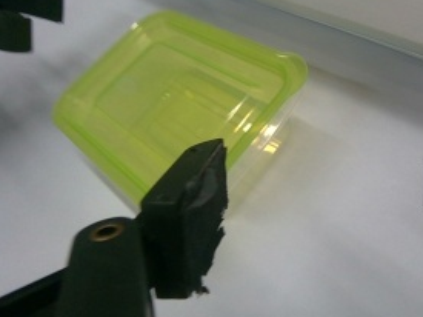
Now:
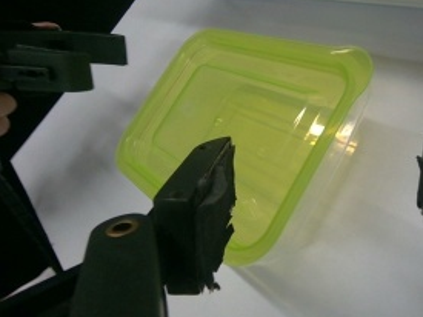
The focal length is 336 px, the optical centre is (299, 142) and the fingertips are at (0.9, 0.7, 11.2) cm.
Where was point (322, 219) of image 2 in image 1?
[244, 197]
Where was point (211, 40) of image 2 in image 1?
[170, 21]
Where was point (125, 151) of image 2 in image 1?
[63, 107]
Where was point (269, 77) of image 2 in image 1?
[218, 66]
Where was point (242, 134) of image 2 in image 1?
[184, 113]
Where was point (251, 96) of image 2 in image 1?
[198, 80]
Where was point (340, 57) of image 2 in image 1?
[283, 61]
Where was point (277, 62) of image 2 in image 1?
[228, 53]
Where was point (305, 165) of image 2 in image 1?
[235, 148]
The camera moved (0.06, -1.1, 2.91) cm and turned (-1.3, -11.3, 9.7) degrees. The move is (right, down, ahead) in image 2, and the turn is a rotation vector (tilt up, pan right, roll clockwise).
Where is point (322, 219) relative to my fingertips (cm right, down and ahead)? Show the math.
Same point in image 1: (244, 197)
Lens distortion: small
With the camera's turn undone = (244, 197) rotated by (1.3, 11.3, -9.7) degrees = (320, 191)
Disparity in y = 191 − 219 = -28 px
Pixels from centre = 191 − 142 = 49 px
Depth = (focal length × move down − pixels from centre × move ahead) ÷ disparity = (336 × (-1.1) − 49 × 2.91) ÷ (-28) = (-369.6 − 142.59) ÷ (-28) = -512.19 ÷ (-28) = 18.3 cm
Right of the camera = (x − centre x) × depth ÷ focal length = (322 − 299) × 18.3 ÷ 336 = 1.3 cm
Down from the camera = (y − centre y) × depth ÷ focal length = (219 − 142) × 18.3 ÷ 336 = 4.2 cm
Offset = (right, down, depth) − fingertips = (1.3, 4.2, 18.3) − (0.9, 0.7, 11.2) = (0.4, 3.5, 7.1) cm
Would closing now pinch that exact spot? no
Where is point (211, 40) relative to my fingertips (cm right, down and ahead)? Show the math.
Same point in image 1: (170, 21)
Lens distortion: small, but the shift is too small to rely on once the turn is undone
Depth by eye ≈ 22.3 cm
Right of the camera = (x − centre x) × depth ÷ focal length = (211 − 299) × 22.3 ÷ 336 = -5.8 cm
Down from the camera = (y − centre y) × depth ÷ focal length = (40 − 142) × 22.3 ÷ 336 = -6.8 cm
Offset = (right, down, depth) − fingertips = (-5.8, -6.8, 22.3) − (0.9, 0.7, 11.2) = (-6.7, -7.5, 11.1) cm
Would closing now pinch that exact spot? no
